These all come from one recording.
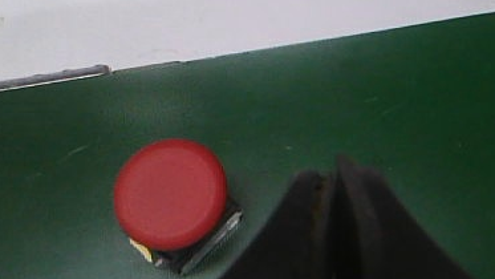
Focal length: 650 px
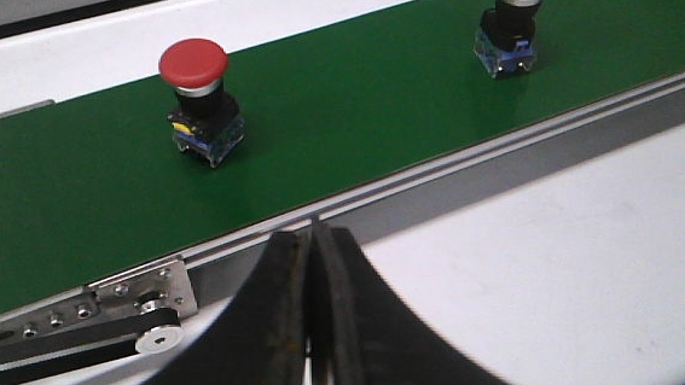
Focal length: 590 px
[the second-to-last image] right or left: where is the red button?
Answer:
Left
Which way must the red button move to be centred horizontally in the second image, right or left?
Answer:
Right
